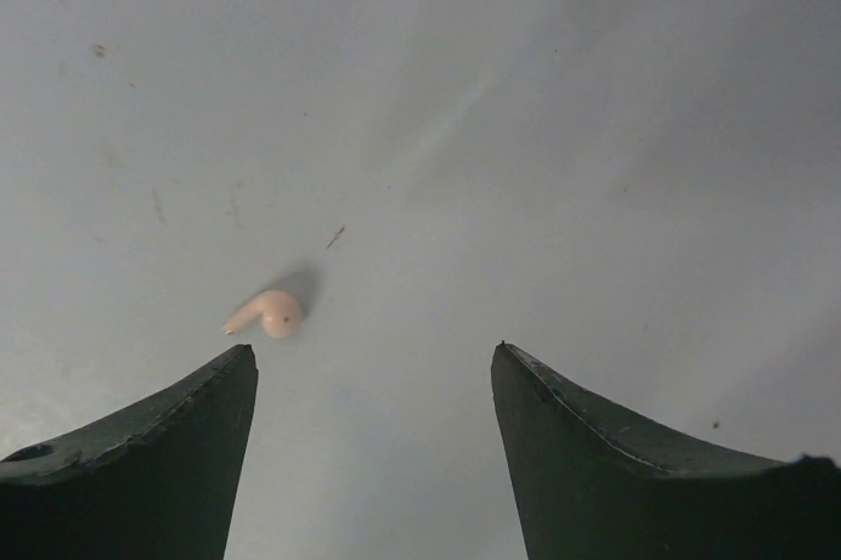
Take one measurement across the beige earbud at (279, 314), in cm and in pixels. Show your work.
Physical size ≈ 2.5 cm
Edges: (239, 310), (302, 317)
Apparent size = √((302 - 239)² + (317 - 310)²) = 63 px
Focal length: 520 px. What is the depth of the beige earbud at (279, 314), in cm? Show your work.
Distance from the camera = focal length · physical size / apparent size = 520 · 2.5 / 63 = 20.6 cm
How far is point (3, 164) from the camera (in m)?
0.192
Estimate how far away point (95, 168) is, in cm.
19.2
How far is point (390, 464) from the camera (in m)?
0.226
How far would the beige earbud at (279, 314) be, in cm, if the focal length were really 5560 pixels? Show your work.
Distance from the camera = focal length · physical size / apparent size = 5560 · 2.5 / 63 = 220.6 cm
